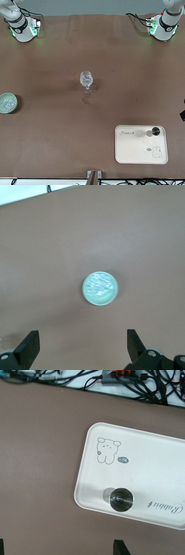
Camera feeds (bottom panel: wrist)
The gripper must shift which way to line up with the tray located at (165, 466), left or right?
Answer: right
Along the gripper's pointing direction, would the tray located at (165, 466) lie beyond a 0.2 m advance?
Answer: yes
